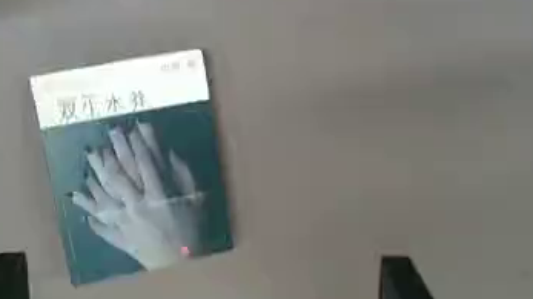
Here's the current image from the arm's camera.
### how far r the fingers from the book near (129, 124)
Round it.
0.43m

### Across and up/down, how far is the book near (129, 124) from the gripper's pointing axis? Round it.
0.10m to the left and 0.05m down

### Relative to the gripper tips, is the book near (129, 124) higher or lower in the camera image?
higher

